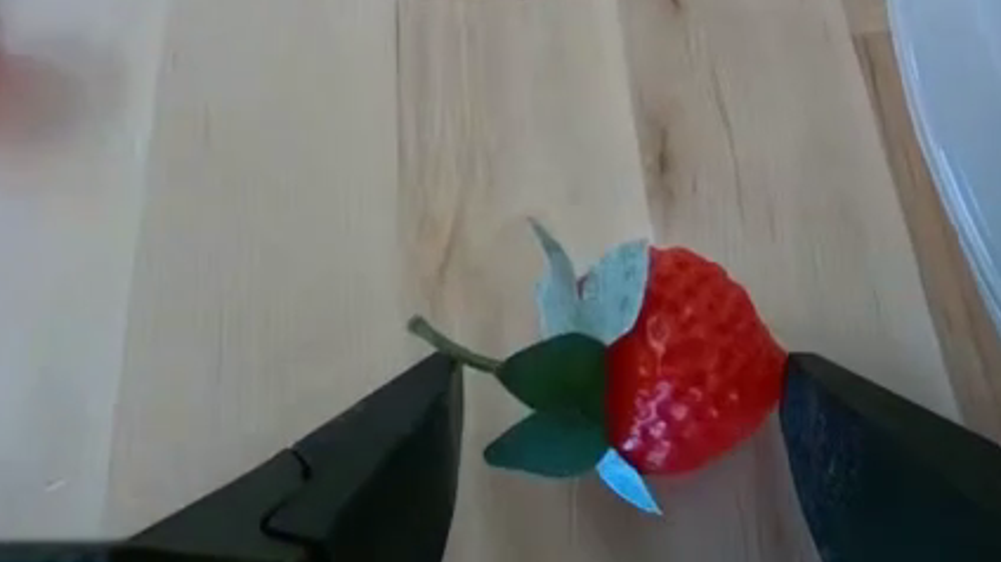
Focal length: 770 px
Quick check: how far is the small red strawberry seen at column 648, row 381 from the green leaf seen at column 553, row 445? 0.7 in
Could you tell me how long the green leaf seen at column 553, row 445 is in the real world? 0.6 in
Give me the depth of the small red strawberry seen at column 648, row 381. 4.1 in
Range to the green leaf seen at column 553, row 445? 4.4 in
